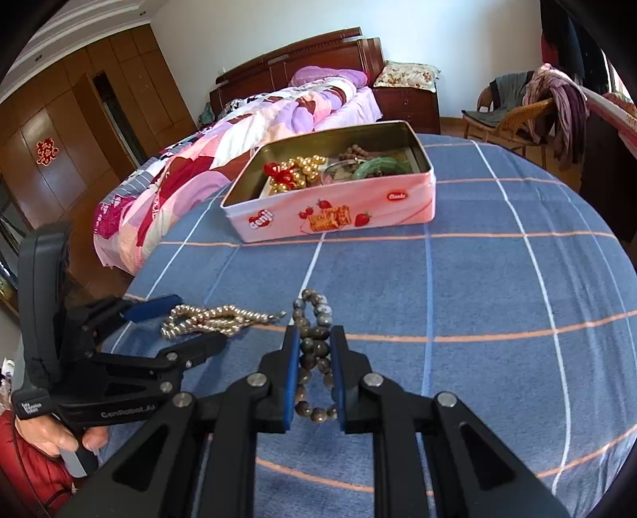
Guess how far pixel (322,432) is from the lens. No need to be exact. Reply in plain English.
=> Close to 110 millimeters.
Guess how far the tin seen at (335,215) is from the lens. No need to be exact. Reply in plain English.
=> Close to 205 millimeters.
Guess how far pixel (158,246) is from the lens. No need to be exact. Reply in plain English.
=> Close to 300 millimeters.
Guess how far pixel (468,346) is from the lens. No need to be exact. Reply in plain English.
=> Close to 115 millimeters.
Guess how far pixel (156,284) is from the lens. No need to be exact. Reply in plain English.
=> Close to 242 millimeters.
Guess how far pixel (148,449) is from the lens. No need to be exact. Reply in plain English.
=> Close to 43 millimeters.
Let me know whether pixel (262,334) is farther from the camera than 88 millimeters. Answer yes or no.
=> Yes.
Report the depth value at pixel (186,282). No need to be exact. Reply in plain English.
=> Roughly 232 millimeters.
